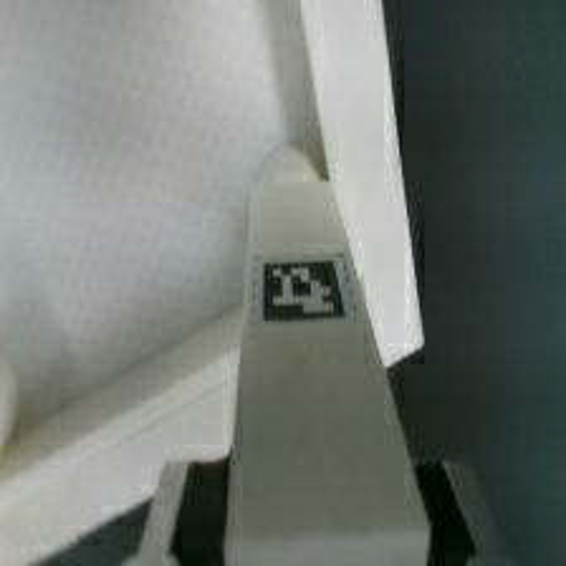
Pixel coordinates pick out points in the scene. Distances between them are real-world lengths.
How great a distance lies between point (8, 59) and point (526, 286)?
0.812ft

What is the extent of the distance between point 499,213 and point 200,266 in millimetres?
145

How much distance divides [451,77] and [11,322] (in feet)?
0.714

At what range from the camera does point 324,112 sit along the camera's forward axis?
0.154 m

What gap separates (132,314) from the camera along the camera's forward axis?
0.649 feet

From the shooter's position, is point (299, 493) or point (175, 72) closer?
point (299, 493)

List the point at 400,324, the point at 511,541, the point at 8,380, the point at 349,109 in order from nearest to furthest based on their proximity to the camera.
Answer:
the point at 349,109 < the point at 400,324 < the point at 8,380 < the point at 511,541

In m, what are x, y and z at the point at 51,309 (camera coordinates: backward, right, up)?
(-0.196, -0.115, -0.009)

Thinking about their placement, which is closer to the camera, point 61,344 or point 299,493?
point 299,493

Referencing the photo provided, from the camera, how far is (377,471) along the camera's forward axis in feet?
0.222

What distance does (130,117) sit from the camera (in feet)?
0.580

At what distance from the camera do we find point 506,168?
0.616 ft

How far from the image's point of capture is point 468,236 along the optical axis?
19.5 centimetres

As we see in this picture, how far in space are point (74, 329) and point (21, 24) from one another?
0.081m

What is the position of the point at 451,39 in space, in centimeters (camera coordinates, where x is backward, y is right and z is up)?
(-17.4, 7.1, 5.8)

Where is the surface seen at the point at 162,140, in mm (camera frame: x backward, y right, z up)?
(-179, -56, 35)

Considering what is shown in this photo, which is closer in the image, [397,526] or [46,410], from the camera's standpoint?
[397,526]

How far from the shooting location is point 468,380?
0.701ft

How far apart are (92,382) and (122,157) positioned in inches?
2.77

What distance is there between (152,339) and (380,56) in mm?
131

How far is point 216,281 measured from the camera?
195 mm

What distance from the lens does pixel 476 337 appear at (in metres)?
0.208

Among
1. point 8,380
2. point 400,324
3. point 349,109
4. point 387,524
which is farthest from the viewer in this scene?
point 8,380
